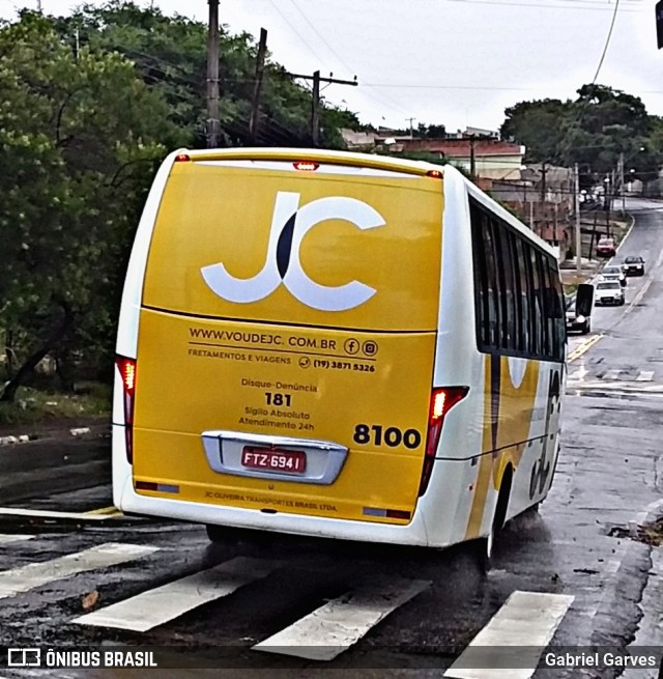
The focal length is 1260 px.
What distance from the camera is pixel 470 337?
820 centimetres

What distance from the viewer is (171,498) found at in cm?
826

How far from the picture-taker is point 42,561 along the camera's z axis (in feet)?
30.7

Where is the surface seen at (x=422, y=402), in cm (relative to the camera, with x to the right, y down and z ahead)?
(57, 40, 795)

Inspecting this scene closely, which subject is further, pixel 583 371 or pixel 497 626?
pixel 583 371

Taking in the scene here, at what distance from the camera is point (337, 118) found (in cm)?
7494

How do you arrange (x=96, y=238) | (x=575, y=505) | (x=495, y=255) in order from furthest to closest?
(x=96, y=238), (x=575, y=505), (x=495, y=255)

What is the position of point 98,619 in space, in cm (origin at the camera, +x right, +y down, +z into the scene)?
(-137, 165, 743)

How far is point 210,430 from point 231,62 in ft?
180

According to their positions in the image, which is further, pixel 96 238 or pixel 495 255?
pixel 96 238

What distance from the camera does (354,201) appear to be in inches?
324

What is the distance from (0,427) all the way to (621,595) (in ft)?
53.6

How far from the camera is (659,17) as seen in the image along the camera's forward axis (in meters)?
11.1

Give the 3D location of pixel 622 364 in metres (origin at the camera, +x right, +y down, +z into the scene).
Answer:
(9.78, 0.84, 42.38)

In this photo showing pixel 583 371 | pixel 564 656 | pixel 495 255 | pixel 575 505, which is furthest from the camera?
pixel 583 371

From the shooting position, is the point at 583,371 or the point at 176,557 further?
the point at 583,371

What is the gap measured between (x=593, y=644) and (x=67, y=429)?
17.6 m

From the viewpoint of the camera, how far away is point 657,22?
11141 mm

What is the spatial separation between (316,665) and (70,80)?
19.8 metres

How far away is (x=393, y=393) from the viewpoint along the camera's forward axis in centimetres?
795

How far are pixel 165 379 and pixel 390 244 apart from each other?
1722 millimetres

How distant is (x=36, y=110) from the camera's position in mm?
23375

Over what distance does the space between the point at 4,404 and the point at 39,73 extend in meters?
6.49
